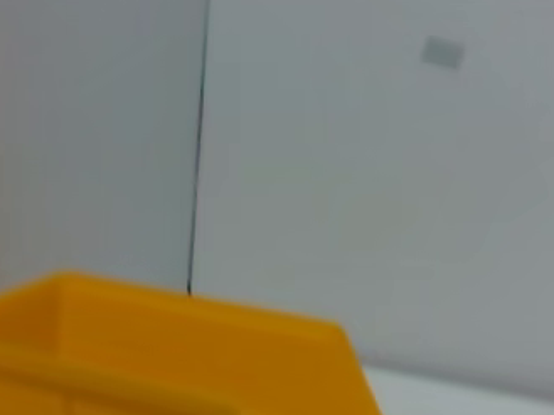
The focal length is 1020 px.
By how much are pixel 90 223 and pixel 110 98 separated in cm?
9.2

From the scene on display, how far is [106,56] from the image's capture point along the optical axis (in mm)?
727

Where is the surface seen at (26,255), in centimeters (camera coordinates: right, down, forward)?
(-16.6, 3.2, 66.7)

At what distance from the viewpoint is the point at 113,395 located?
0.460 m

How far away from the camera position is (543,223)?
813 millimetres

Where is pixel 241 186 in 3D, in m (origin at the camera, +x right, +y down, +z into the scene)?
(-0.030, -0.018, 0.889)

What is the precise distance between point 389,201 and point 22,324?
0.366m

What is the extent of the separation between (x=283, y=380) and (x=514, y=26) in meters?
0.372

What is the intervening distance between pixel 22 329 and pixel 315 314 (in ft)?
1.151

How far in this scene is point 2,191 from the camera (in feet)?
2.076

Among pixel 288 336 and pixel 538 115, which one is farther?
pixel 538 115

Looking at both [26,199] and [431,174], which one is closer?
[26,199]

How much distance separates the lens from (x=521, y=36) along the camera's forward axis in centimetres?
80.0

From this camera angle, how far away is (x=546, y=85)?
31.47 inches

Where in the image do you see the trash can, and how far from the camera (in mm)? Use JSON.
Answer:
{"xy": [155, 385], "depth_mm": 460}

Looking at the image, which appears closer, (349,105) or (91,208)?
(91,208)

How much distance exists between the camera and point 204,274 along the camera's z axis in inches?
35.87

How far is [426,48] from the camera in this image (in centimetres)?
82.4
